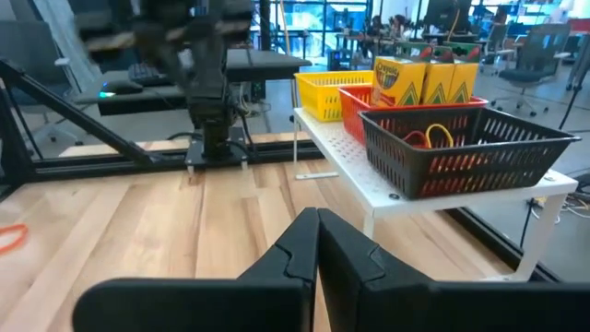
Prompt: If the red basket at (348, 97) stays put, which way does the green-and-yellow crayon box at (441, 65) go to reach it, right or left?
Response: left

Prompt: In the frame, is the red basket at (348, 97) to the right or to the left of the black basket at (507, 150)?
Response: left

Prompt: Given the white perforated rack at (383, 203), is the black basket at (507, 150) left or right of it in the image?
Response: right

Prompt: The red basket at (348, 97) stays where it is. Does the white perforated rack at (383, 203) need to move up or down in the image to get there?
Response: up

